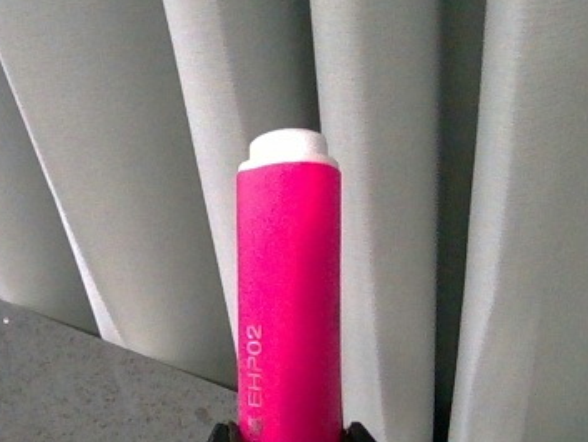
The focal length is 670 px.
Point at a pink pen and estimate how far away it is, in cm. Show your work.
Position in the image: (287, 179)
Edge pixels: (238, 408), (340, 409)
Apparent size = sqrt((340 - 238)**2 + (409 - 408)**2) = 102 px
Actual size ~ 1.4 cm
Distance from the camera = focal length * actual size / apparent size = 670 * 1.4 / 102 = 9.2 cm
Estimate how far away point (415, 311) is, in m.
0.308
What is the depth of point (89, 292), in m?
0.473
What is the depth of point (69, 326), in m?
0.513
